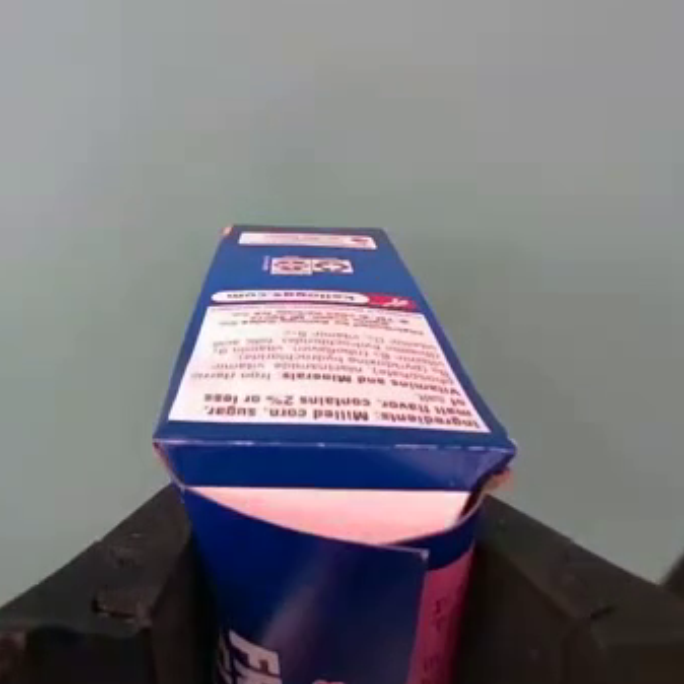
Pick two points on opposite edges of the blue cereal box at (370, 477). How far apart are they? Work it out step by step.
Actual size ≈ 3.6 cm
Edges: (171, 477), (504, 477)
Apparent size = 504 − 171 = 333 px
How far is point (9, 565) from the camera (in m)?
0.237
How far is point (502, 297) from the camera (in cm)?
21.0
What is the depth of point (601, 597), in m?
0.062
